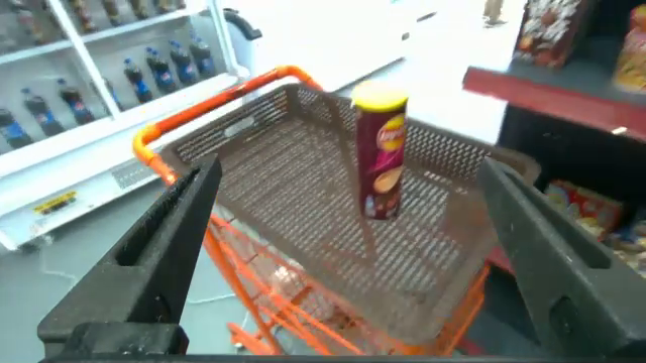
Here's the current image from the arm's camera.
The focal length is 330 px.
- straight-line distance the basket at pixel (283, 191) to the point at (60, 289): 1256 mm
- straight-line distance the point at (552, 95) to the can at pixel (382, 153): 349 mm
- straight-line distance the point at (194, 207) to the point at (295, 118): 673 mm
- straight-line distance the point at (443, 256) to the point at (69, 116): 1609 mm
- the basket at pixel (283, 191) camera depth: 599 mm
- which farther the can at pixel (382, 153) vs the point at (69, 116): the point at (69, 116)
